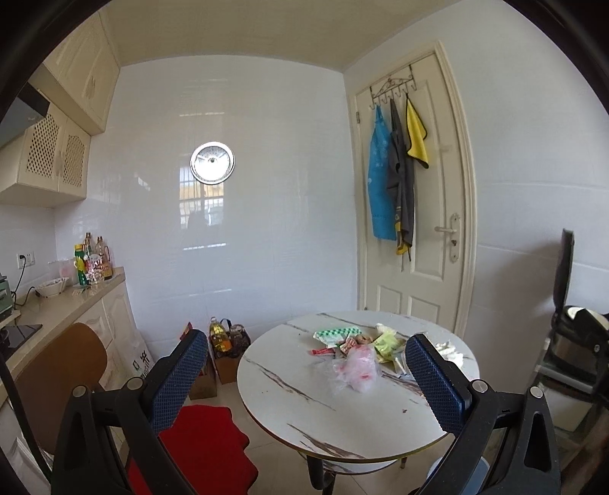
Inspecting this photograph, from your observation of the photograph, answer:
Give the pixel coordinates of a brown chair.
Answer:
[57,381]

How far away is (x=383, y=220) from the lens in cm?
144.7

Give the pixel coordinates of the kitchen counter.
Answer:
(64, 305)

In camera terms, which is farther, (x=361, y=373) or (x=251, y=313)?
(x=251, y=313)

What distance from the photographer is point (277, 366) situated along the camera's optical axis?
50.2 centimetres

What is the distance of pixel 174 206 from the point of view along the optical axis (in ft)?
4.187

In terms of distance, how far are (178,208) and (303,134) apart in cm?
100.7

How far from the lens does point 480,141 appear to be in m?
0.783

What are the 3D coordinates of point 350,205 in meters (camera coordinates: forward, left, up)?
(1.799, -0.347, 0.471)

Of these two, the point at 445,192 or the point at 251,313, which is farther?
the point at 251,313

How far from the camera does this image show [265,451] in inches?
34.30

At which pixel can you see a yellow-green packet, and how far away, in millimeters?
(386,345), 520 millimeters

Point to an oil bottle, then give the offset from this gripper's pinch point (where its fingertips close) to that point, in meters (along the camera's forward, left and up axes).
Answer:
(220, 343), offset (1.303, 0.551, -0.470)

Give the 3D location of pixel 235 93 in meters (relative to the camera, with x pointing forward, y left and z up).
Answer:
(1.284, 0.482, 1.186)

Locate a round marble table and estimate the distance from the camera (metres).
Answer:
[304,415], 0.352 metres

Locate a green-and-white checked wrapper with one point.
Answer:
(335, 335)

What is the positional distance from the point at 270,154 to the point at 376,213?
80.9 cm

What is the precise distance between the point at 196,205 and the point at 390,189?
46.39 inches

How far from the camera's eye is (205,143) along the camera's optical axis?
4.190 ft

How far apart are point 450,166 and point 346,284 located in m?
1.200

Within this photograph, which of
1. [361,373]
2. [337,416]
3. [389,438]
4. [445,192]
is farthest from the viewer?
[445,192]

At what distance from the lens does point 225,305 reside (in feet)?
5.004

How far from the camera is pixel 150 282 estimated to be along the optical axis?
1276mm
